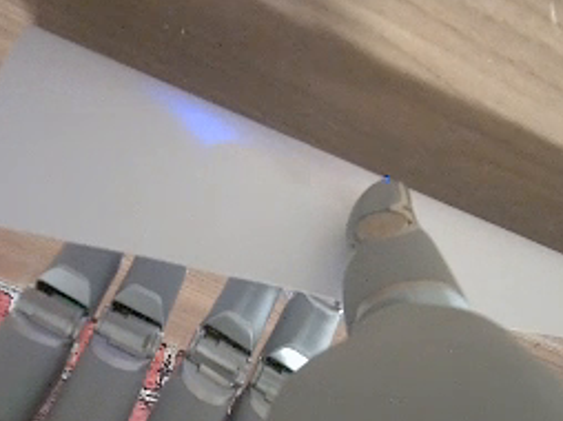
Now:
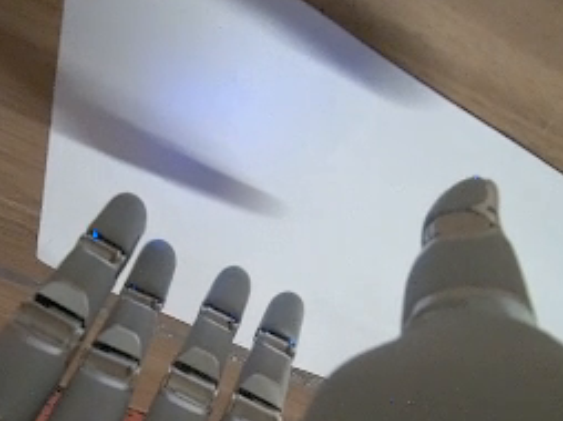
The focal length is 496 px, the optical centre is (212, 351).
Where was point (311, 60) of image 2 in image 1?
out of view
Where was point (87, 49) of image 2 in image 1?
out of view
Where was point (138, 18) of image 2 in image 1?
out of view
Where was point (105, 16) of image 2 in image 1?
out of view
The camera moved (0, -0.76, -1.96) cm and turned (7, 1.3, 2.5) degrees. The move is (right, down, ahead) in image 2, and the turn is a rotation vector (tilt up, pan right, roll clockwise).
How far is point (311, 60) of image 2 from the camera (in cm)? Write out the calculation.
Same point in image 1: out of view, so can't triangulate
Depth by eye ≈ 15.6 cm
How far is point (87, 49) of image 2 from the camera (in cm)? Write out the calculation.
Same point in image 1: out of view, so can't triangulate
Depth by eye ≈ 17.1 cm
